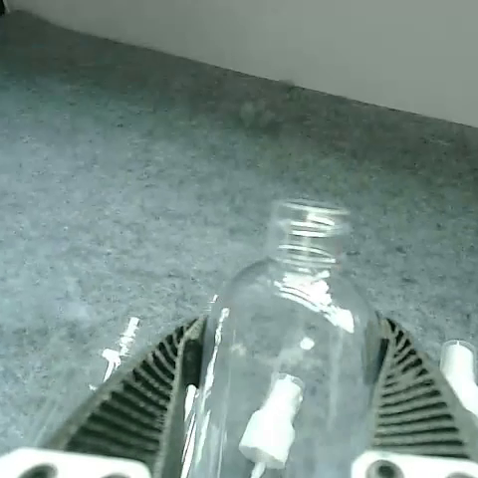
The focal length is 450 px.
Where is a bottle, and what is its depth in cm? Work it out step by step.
Location: (289, 319)
Opposite edges: (205, 333), (379, 356)
Size in pixels = √((379 − 205)² + (356 − 333)²) = 176 px
Actual size ≈ 4.4 cm
Depth = focal length × actual size ÷ size in pixels = 450 × 4.4 ÷ 176 = 11.3 cm
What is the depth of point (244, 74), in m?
0.510
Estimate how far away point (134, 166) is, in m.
0.385
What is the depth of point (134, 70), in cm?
51.9
